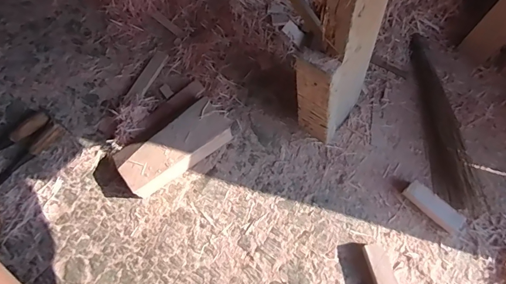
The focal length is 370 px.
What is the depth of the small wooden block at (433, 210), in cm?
74.2
